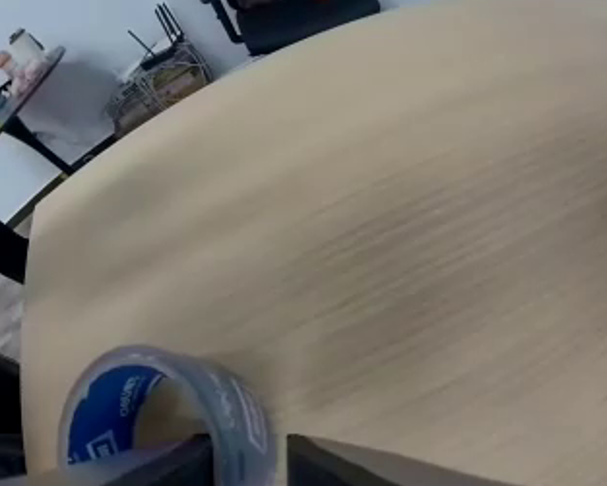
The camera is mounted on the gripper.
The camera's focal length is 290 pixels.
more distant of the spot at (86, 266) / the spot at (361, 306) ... the spot at (86, 266)
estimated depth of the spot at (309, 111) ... 206 millimetres
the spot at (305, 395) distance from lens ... 119 millimetres
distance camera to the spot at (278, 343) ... 133 millimetres
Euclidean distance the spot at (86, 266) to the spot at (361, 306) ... 199 millimetres
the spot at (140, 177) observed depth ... 217 millimetres
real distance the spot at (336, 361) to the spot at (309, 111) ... 167 millimetres
